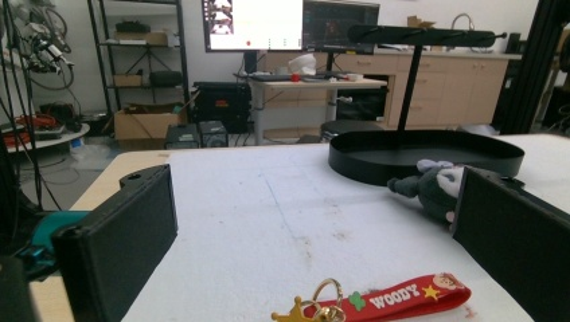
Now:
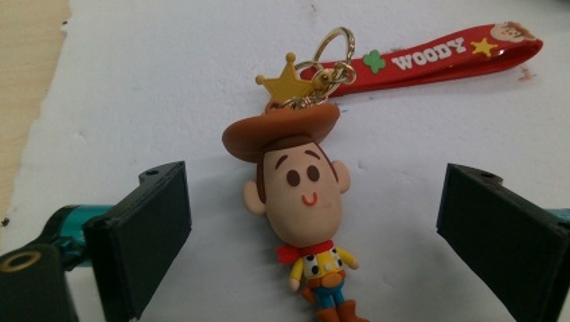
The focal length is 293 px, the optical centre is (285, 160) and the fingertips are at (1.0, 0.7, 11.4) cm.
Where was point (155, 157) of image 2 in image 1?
out of view
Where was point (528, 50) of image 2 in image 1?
[463, 295]
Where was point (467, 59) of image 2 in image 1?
[422, 301]
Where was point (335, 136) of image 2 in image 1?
out of view
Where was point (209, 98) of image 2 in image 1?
out of view
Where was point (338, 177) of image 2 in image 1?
out of view
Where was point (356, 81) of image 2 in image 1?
[346, 319]
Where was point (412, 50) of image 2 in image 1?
[382, 292]
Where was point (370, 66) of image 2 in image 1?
[354, 305]
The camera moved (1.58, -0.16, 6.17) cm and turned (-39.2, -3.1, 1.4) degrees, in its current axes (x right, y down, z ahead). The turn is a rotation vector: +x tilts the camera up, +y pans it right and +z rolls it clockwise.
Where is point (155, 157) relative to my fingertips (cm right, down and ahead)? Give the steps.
Match in image 1: out of view, so can't triangulate
Estimated depth ≈ 12.2 cm
Right of the camera = (x - centre x) · depth / focal length = (155 - 285) · 12.2 / 293 = -5.4 cm
Down from the camera = (y - centre y) · depth / focal length = (157 - 160) · 12.2 / 293 = -0.1 cm
From the fingertips = (right, down, depth) - fingertips = (-5.4, -0.1, 12.2) - (1.0, 0.7, 11.4) = (-6.4, -0.8, 0.8) cm
Between the fingers? no
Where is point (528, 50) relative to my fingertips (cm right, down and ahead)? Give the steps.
Match in image 1: (463, 295)
Lens distortion: small
With the camera's turn undone = (463, 295) rotated by (39.2, 3.1, -1.4) degrees = (475, 81)
Parallax in x = 475 - 528 = -53 px
Pixels from centre = 475 - 285 = 190 px
Depth = (focal length · move right - pixels from centre · move ahead) / parallax = (293 · 1.58 - 190 · 6.17) / (-53) = (462.94 - 1172.3) / (-53) = -709.36 / (-53) = 13.4 cm
Right of the camera ≈ 11.3 cm
Down from the camera ≈ -5.1 cm
From the fingertips = (right, down, depth) - fingertips = (11.3, -5.1, 13.4) - (1.0, 0.7, 11.4) = (10.3, -5.8, 2.0) cm
Between the fingers? no
